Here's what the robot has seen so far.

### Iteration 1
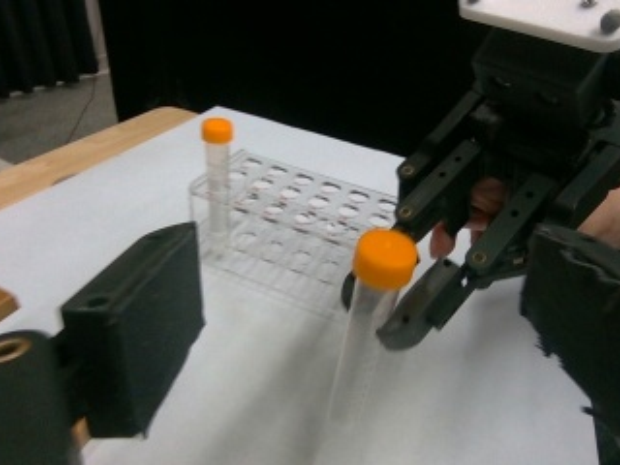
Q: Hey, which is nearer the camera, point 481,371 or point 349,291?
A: point 349,291
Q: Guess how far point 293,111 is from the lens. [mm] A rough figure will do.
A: ~1179 mm
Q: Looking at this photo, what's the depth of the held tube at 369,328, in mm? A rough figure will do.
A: ~158 mm
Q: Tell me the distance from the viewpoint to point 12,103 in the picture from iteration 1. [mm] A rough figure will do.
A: ~2037 mm

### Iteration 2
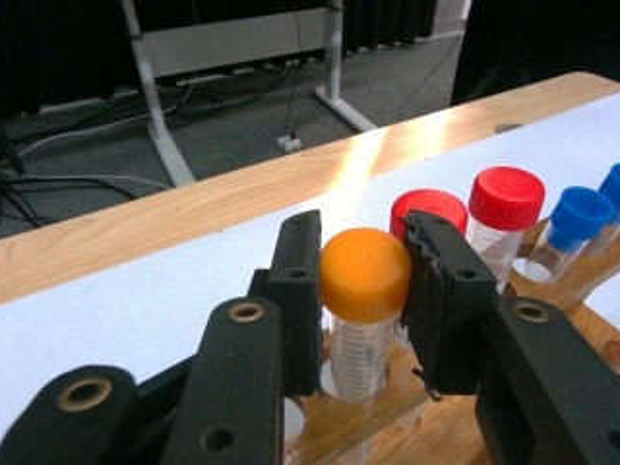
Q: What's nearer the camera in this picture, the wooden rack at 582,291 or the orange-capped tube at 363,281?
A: the orange-capped tube
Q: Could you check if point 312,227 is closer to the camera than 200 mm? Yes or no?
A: yes
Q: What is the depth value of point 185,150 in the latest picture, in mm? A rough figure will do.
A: ~1596 mm
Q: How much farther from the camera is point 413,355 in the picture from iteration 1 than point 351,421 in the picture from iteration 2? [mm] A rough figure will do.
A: 186 mm
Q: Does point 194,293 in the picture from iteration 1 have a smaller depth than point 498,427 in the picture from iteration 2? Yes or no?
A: no
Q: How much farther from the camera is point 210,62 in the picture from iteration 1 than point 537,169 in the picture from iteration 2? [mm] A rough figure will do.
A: 923 mm
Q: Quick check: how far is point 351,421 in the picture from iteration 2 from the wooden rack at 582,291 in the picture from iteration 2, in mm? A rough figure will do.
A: ~109 mm
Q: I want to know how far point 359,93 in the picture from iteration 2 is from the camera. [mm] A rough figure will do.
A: ~1957 mm
